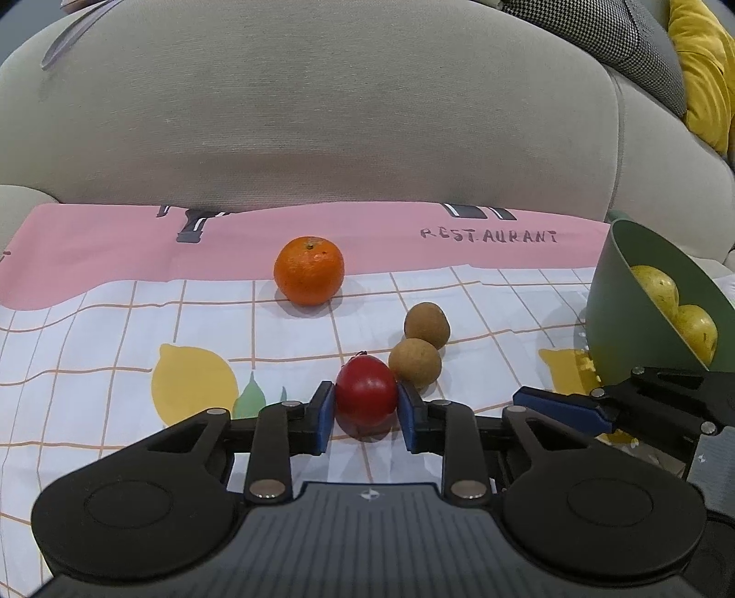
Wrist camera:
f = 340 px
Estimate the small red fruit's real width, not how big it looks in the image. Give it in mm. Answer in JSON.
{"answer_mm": 29}

